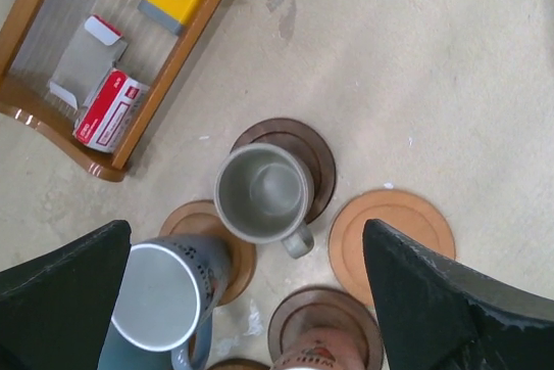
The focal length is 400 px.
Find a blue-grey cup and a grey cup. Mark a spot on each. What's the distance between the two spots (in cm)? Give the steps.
Blue-grey cup: at (177, 275), depth ≈ 24.4 cm
Grey cup: at (265, 186), depth ≈ 31.9 cm
Difference across the image ≈ 7.4 cm
Depth difference = 31.9 - 24.4 = 7.5 cm
Total distance = √(difference across the image² + depth difference²) = √(7.4² + 7.5²) = 10.5 cm
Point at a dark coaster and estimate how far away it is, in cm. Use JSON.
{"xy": [308, 309], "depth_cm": 31.0}
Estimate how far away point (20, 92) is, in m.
0.368
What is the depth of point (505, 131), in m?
0.277
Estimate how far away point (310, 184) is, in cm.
27.9
